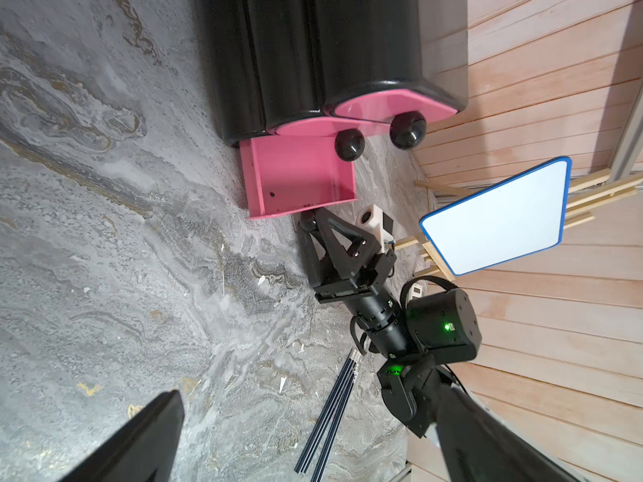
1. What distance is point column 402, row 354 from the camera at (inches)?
12.9 in
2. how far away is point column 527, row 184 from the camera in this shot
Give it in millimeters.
416 mm
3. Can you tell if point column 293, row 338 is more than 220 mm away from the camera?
yes
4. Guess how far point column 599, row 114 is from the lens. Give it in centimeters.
52.6 cm
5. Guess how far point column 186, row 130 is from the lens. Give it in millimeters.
236 mm
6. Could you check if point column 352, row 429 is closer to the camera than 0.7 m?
yes
